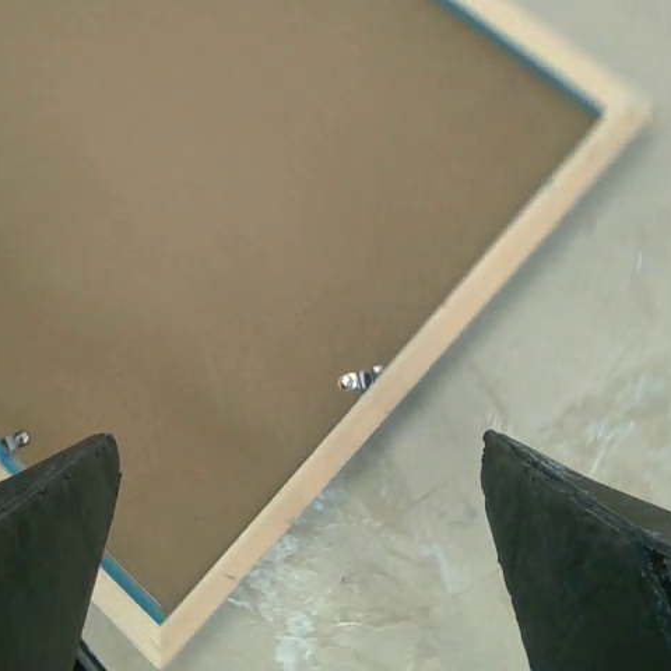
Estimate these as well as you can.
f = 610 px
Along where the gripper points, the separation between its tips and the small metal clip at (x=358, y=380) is 10.3 cm.
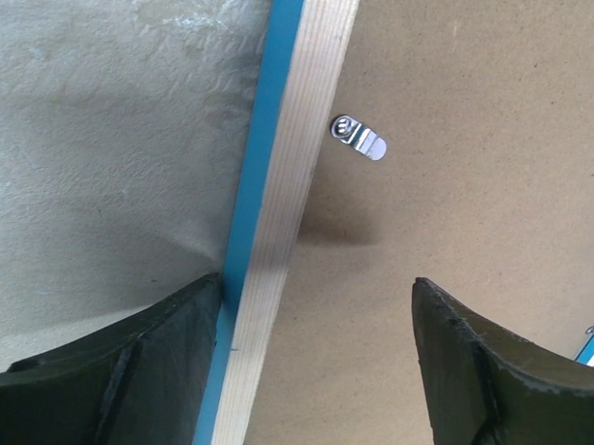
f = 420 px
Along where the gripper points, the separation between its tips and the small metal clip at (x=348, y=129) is 3.2 cm.
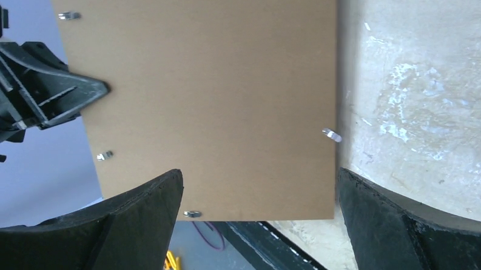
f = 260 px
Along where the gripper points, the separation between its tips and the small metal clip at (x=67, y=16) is 19.5 cm.
